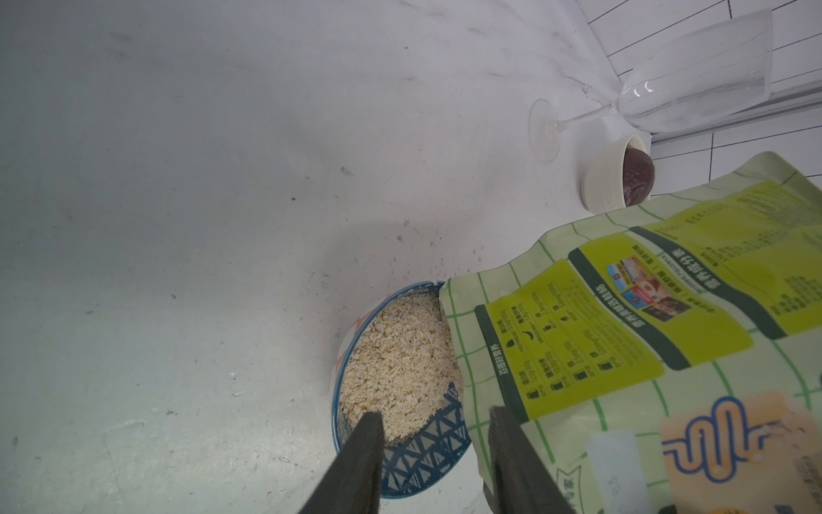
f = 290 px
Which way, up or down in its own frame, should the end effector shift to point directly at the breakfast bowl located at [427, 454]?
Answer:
It's down.
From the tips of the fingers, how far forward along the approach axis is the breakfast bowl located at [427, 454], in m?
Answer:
Around 0.052 metres forward.
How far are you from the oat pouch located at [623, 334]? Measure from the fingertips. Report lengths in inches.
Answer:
The gap is 4.1 inches.
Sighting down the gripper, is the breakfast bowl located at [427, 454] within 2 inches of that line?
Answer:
no
